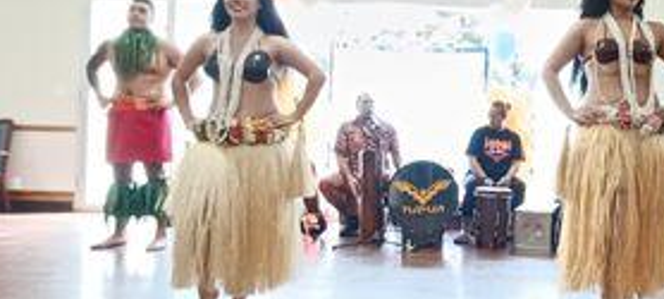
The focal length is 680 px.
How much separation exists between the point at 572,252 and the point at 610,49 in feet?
2.69

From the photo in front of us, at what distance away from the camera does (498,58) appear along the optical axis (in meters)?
6.86

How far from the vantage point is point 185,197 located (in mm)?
2727

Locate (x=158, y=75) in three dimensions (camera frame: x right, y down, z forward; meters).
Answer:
(-1.09, -0.49, 4.80)

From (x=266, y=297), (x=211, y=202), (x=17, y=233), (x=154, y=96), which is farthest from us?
(x=17, y=233)

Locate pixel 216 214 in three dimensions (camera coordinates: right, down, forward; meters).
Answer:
(-0.41, 0.24, 2.66)

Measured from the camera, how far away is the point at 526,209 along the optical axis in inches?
189

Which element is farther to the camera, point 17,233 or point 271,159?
point 17,233

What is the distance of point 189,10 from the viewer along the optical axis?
7.69 m

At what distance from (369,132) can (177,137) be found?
2495 mm

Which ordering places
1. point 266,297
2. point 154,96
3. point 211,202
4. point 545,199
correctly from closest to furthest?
point 211,202
point 266,297
point 154,96
point 545,199

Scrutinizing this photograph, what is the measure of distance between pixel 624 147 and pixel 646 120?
0.46 feet

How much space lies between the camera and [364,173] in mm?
5249

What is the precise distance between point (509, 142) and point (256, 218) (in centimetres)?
334

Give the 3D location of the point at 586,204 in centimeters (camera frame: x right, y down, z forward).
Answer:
(98, 22, 251)

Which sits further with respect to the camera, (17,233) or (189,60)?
(17,233)

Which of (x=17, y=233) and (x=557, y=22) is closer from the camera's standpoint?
(x=17, y=233)

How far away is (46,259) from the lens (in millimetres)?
4448

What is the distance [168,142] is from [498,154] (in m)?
2.51

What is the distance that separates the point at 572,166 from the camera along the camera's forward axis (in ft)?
8.51

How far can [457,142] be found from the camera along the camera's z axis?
6849 mm

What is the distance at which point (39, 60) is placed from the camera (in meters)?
7.85

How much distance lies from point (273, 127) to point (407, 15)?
480cm
